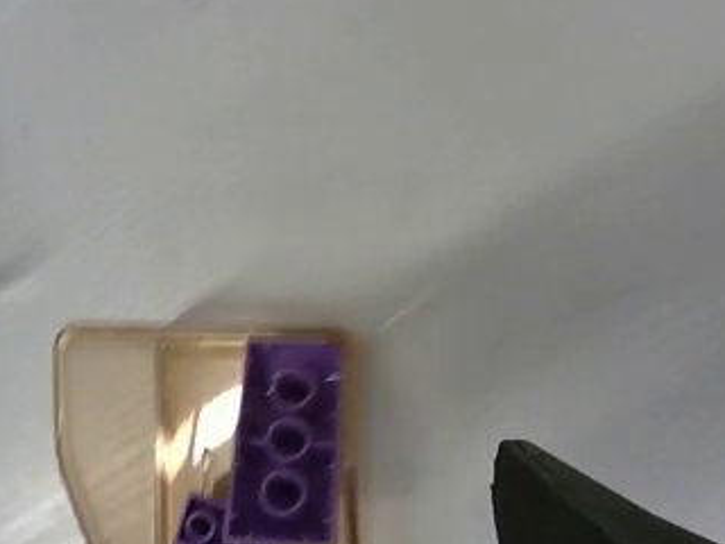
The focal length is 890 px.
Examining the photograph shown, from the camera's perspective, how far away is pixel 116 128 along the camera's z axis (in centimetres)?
29.4

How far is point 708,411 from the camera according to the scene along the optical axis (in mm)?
270

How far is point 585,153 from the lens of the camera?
0.907 ft

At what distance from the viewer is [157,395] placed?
0.947 feet

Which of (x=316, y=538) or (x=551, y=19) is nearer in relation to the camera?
(x=316, y=538)

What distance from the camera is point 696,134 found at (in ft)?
0.896

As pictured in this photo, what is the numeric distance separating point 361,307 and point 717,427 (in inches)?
4.36

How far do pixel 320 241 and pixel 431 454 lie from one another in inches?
2.97

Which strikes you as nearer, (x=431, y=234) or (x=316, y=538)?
(x=316, y=538)

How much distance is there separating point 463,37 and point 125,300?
136 mm

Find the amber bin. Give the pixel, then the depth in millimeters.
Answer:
(75, 490), 291 millimeters

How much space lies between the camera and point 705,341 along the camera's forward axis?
27.1 cm

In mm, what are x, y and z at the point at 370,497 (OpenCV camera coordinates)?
(2, 72, 280)

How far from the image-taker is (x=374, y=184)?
28.3cm

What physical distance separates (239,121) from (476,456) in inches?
5.12

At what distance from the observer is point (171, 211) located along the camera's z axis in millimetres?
291

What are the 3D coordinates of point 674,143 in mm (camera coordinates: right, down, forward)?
(90, -37, 274)
